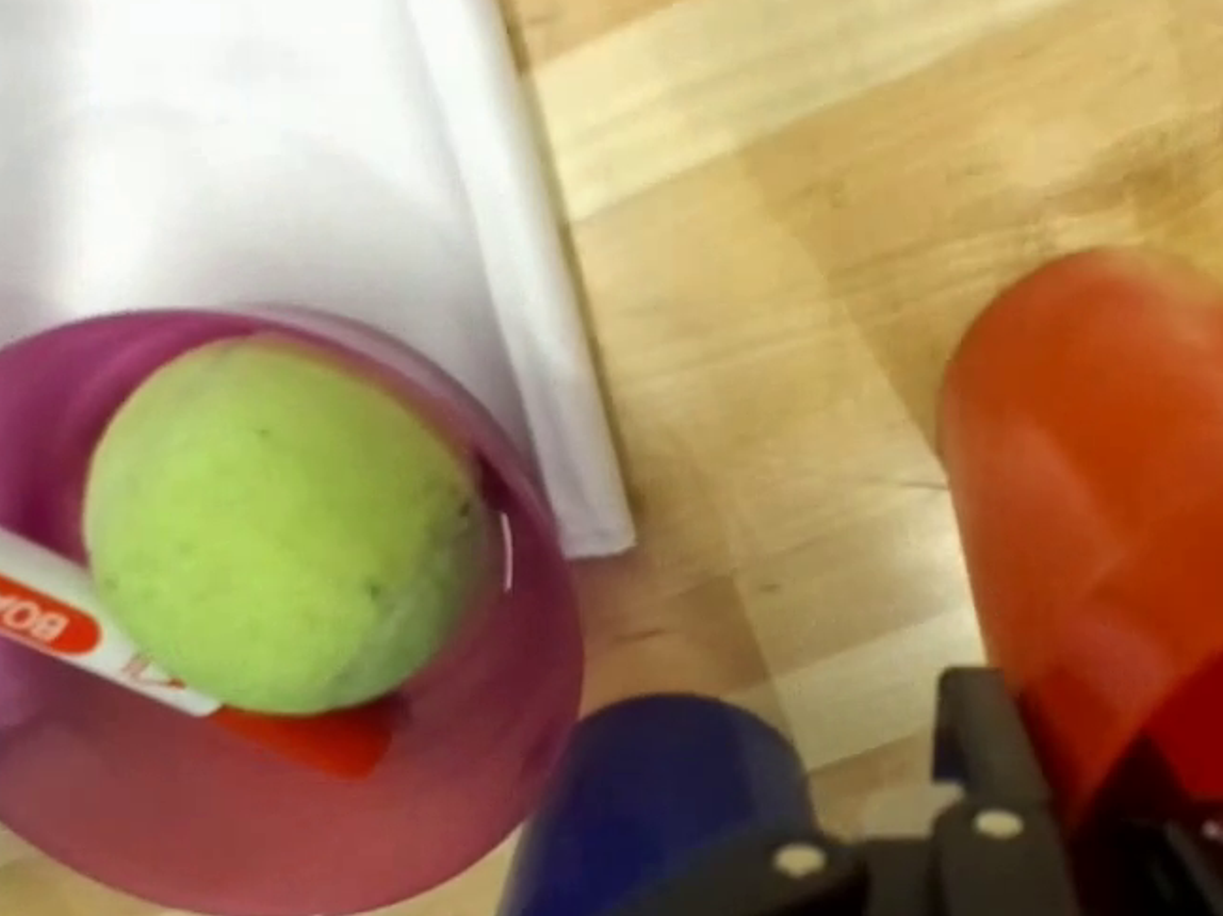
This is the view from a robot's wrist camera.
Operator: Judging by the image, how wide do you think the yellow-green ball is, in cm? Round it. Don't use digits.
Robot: Six centimetres.
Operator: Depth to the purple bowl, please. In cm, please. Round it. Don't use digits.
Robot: Twenty-seven centimetres.
